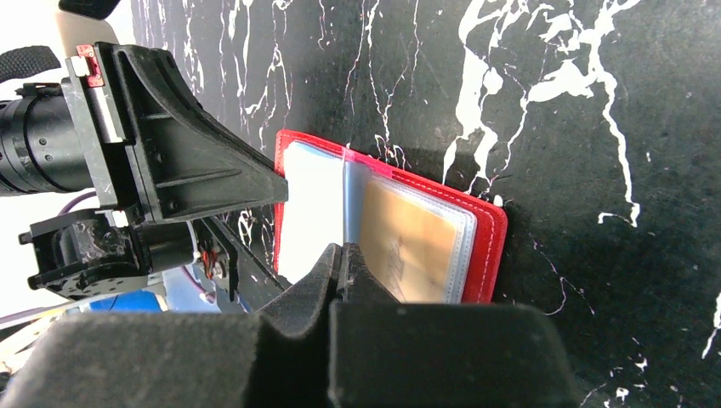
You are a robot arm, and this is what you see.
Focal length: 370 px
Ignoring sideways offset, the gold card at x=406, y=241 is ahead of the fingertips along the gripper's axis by 1.1 centimeters.
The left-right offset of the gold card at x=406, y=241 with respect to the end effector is 2.8 centimeters to the right.
